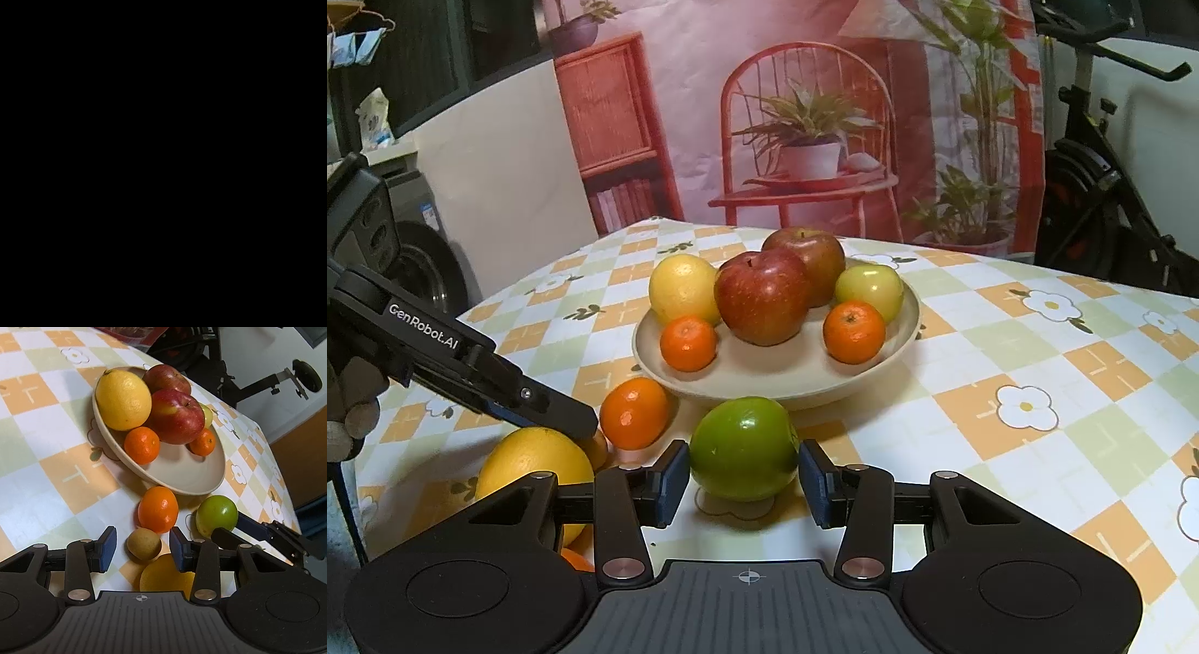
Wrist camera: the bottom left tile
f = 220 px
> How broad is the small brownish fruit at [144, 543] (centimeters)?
2.7
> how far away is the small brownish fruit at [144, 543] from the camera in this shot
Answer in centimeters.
15.6
